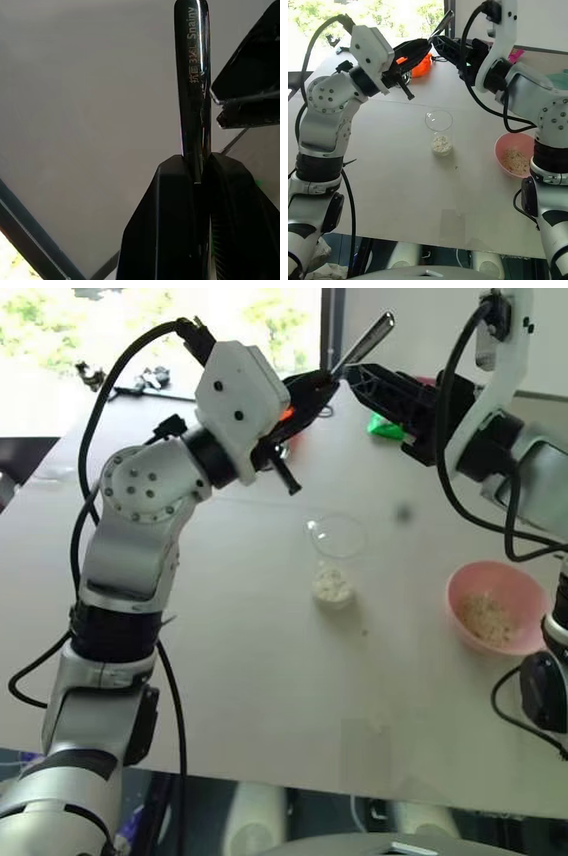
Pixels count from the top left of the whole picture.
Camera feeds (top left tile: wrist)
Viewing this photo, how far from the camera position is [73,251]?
2.437ft

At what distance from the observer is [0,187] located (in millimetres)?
696

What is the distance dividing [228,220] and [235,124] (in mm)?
38

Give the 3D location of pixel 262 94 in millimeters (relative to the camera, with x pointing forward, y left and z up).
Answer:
(83, -33, 12)

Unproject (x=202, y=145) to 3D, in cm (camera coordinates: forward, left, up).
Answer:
(9.1, -1.8, -0.2)

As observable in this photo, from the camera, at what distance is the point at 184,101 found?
0.092 meters

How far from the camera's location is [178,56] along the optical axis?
0.307 ft

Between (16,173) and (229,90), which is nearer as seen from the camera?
(229,90)

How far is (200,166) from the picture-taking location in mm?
90

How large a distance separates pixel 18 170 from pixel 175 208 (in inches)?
27.43

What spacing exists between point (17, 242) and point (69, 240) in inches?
4.62

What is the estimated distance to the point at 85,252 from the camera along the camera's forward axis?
75.0cm

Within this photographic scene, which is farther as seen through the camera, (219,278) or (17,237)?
(17,237)

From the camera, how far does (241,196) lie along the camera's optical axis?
70 millimetres

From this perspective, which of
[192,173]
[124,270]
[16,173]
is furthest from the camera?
[16,173]

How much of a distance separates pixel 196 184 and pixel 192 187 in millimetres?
19

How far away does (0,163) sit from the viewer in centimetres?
69.4
